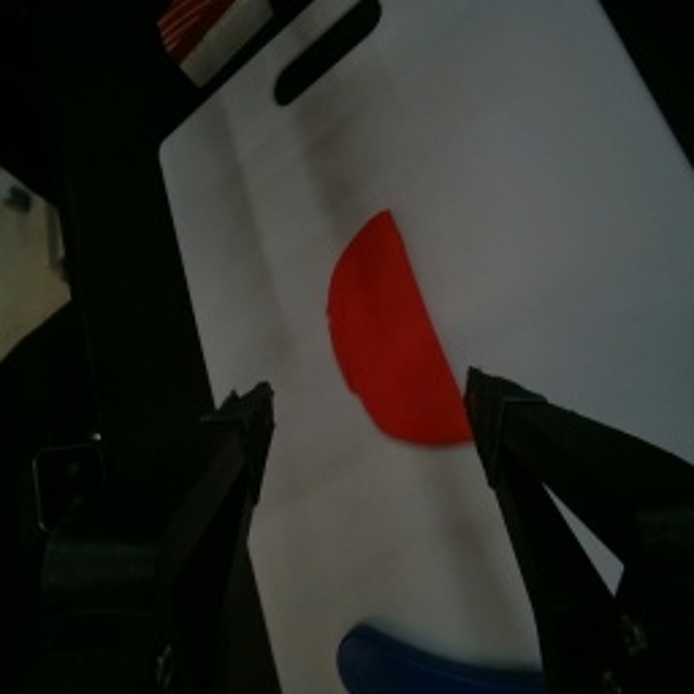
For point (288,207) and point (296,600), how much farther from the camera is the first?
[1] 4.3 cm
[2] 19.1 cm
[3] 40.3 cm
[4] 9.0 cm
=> [1]
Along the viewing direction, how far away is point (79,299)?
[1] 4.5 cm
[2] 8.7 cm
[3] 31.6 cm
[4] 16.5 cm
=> [3]
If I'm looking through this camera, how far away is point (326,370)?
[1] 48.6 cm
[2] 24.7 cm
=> [2]
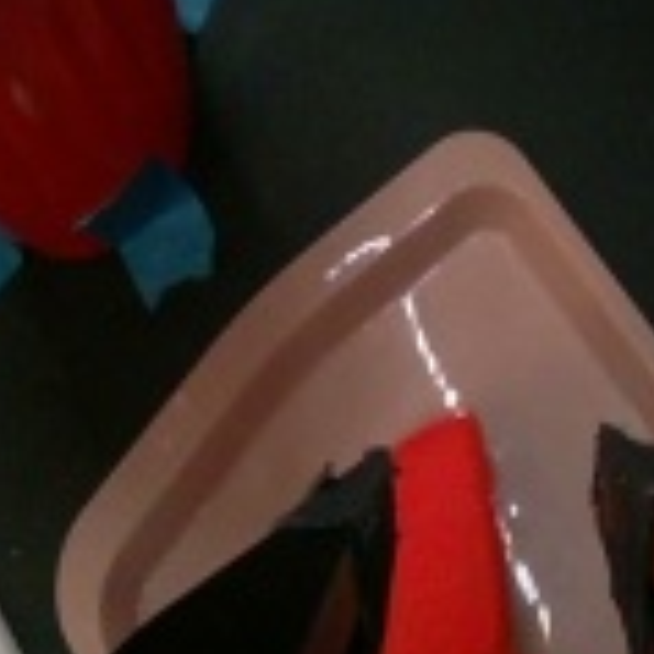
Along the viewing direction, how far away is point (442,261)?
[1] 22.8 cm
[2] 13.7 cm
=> [1]
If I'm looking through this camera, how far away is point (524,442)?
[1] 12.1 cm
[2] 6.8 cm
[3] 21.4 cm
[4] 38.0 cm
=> [3]
